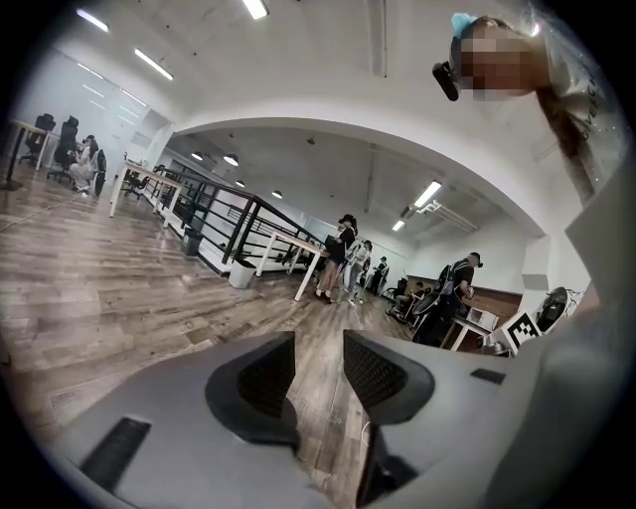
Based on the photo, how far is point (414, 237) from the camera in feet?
18.215

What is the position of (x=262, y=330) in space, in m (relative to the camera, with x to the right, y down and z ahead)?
(-0.439, 0.603, 1.070)

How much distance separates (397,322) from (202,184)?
4987 millimetres

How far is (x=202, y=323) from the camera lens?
2.596 feet

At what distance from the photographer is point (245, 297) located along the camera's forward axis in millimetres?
1427

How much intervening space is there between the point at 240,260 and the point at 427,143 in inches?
96.35

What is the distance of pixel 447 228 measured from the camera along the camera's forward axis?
401.2cm

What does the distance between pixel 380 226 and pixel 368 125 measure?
5031mm

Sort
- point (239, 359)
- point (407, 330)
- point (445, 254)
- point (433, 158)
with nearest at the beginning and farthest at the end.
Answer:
1. point (239, 359)
2. point (433, 158)
3. point (407, 330)
4. point (445, 254)

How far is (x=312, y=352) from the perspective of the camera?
1078 mm

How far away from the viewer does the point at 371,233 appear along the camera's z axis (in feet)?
19.672

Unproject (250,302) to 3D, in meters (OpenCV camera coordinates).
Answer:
(-0.672, 0.482, 1.380)

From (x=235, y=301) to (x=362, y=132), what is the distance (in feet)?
7.419

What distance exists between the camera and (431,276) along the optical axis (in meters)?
3.973

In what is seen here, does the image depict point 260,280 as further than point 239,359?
Yes

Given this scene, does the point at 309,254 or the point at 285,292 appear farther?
the point at 309,254

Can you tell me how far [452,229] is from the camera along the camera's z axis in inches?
148.96
